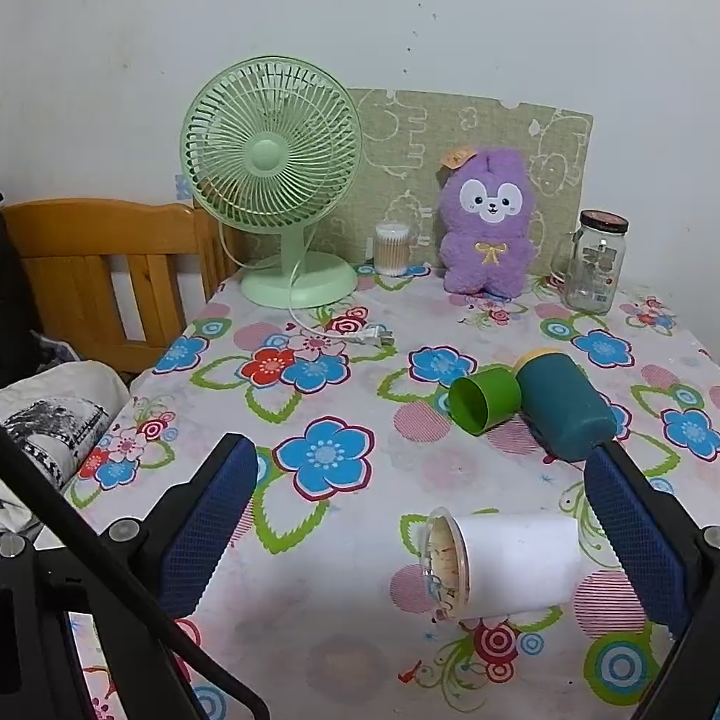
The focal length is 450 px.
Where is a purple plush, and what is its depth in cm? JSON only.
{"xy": [485, 232], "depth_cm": 62.2}
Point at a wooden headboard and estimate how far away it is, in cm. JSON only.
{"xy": [102, 269], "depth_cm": 71.0}
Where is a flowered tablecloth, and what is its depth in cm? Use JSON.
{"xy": [340, 543], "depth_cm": 28.4}
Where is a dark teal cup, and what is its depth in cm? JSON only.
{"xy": [564, 405], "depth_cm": 36.4}
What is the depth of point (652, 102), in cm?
61.3
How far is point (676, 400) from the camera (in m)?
0.45
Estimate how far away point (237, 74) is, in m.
0.42
